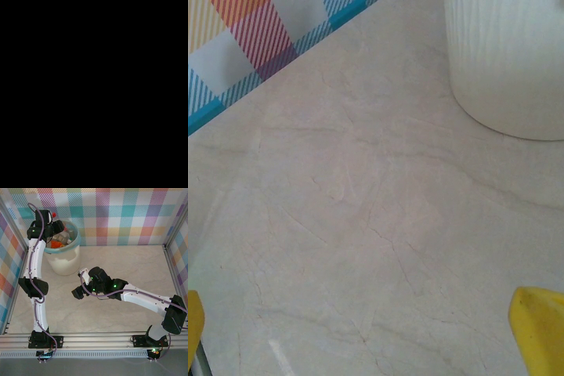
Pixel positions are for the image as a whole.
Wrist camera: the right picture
The axial distance from the jaws to the bin near (526, 70) is 236mm.
The side offset from the fingertips to the bin near (526, 70) works out to 161mm right.
